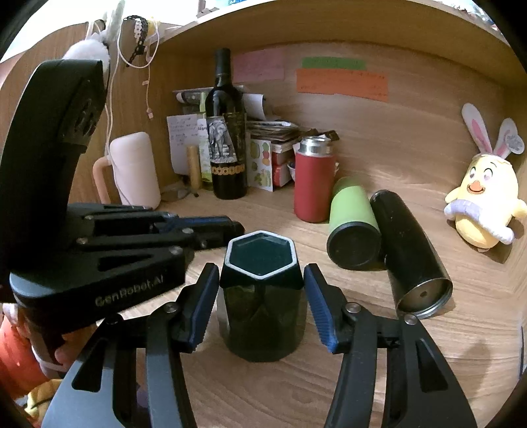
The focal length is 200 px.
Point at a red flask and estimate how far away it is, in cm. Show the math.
Pixel: (313, 179)
Edge pixels: (294, 178), (334, 179)
Size in pixels = √((334 - 294)² + (179 - 178)²) = 40 px
Actual size ≈ 5.9 cm
Distance from the camera = focal length · actual size / size in pixels = 200 · 5.9 / 40 = 29.5 cm
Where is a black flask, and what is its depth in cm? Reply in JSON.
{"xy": [411, 254], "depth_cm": 15.3}
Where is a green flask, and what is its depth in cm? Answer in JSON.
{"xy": [351, 224], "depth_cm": 19.4}
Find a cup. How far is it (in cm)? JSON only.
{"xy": [262, 296], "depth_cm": 10.3}
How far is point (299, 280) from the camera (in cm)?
11.2
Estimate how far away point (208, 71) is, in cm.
45.0
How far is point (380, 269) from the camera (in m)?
0.21
